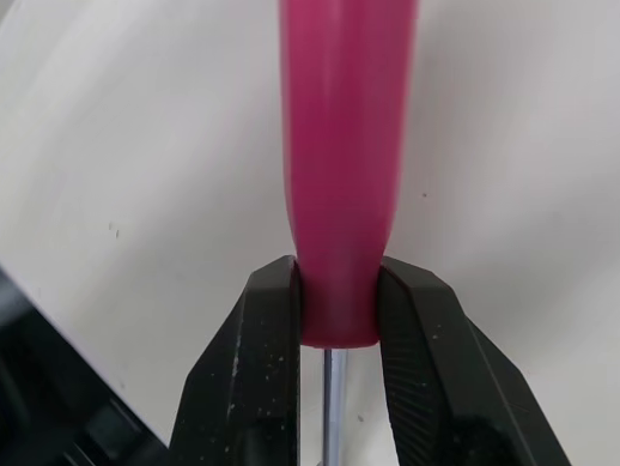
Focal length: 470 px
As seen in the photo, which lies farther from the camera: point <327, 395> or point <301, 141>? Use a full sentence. Comparing point <301, 141> and point <327, 395>, the more distant object is point <327, 395>.
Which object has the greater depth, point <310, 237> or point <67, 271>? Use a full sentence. In terms of distance to the camera, between point <310, 237> and point <67, 271> the larger belongs to point <67, 271>.
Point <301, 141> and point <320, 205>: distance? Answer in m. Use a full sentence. As the crow flies, point <301, 141> to point <320, 205> is 0.011 metres.
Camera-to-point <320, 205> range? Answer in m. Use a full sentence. Along the camera's viewing axis, point <320, 205> is 0.080 metres out.
